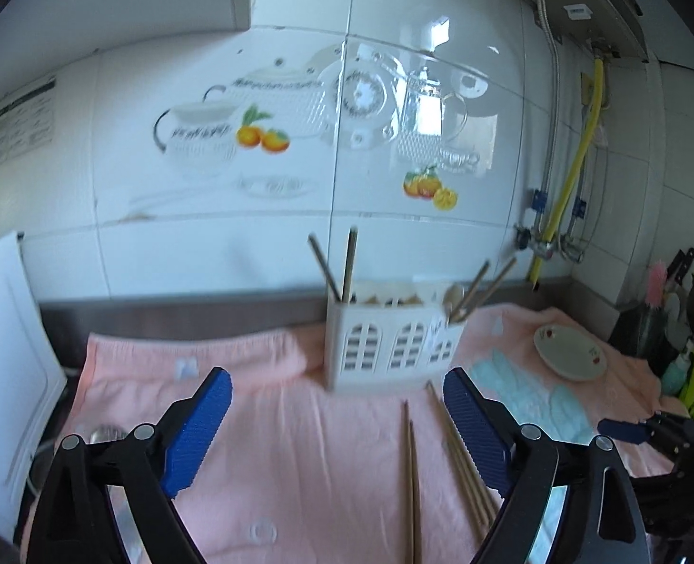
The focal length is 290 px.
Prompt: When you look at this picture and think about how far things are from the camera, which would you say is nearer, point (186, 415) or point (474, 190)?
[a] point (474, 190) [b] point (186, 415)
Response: b

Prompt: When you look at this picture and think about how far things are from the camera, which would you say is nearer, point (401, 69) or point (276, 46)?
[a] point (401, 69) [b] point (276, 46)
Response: b

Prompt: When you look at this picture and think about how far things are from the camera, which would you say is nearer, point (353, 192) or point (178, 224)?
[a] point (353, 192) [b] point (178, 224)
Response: b

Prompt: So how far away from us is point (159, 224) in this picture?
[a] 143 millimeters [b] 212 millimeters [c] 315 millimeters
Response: c

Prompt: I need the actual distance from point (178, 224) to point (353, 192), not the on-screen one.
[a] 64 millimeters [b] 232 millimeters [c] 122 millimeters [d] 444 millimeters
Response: b

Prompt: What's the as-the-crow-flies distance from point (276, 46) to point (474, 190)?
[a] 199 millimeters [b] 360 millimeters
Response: b

